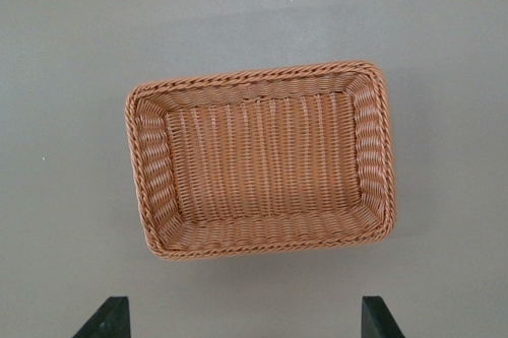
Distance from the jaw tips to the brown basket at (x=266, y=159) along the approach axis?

Around 418 mm forward.

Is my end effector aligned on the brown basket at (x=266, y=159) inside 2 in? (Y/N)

Y.

